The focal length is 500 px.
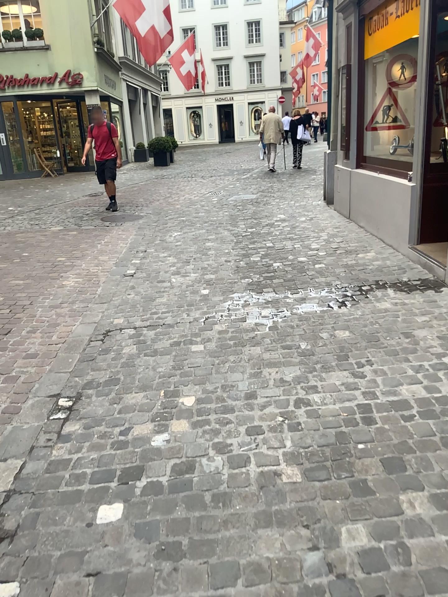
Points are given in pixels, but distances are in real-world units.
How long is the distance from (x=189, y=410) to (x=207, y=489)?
593mm

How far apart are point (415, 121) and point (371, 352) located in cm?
243

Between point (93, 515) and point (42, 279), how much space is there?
3.30 metres

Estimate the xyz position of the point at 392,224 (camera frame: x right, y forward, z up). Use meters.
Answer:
(1.66, 4.86, 0.67)

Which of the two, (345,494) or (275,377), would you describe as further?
(275,377)

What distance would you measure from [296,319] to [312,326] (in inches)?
6.6

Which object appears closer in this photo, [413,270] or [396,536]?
[396,536]

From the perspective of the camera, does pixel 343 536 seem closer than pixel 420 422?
Yes

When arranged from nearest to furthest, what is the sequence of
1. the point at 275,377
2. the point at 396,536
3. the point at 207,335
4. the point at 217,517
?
the point at 396,536 → the point at 217,517 → the point at 275,377 → the point at 207,335

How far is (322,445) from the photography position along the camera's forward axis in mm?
2123

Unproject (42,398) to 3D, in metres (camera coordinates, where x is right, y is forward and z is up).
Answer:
(-1.00, 2.74, -0.59)

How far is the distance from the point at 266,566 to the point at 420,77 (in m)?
4.00

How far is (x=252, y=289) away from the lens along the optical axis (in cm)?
415

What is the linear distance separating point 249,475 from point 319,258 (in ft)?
10.3

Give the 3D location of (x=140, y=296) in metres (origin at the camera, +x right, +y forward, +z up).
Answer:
(-0.71, 4.23, -0.04)

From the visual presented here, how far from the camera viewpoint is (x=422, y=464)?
195 cm

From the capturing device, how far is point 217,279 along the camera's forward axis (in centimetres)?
447

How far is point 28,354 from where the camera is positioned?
3.26 metres

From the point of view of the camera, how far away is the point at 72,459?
7.22 ft

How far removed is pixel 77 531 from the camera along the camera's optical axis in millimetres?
1796

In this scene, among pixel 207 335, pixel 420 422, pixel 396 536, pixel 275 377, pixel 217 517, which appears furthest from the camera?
pixel 207 335

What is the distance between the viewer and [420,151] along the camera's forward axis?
166 inches

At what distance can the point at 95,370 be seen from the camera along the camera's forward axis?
3.01 m
